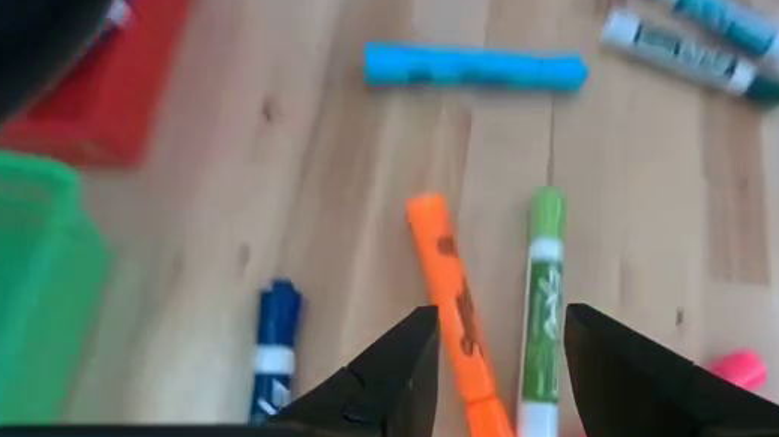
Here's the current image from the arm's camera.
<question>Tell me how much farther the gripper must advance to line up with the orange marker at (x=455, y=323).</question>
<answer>Approximately 9.2 cm.</answer>
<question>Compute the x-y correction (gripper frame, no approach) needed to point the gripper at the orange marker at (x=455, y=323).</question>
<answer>1.4 cm to the left; 4.9 cm down.</answer>
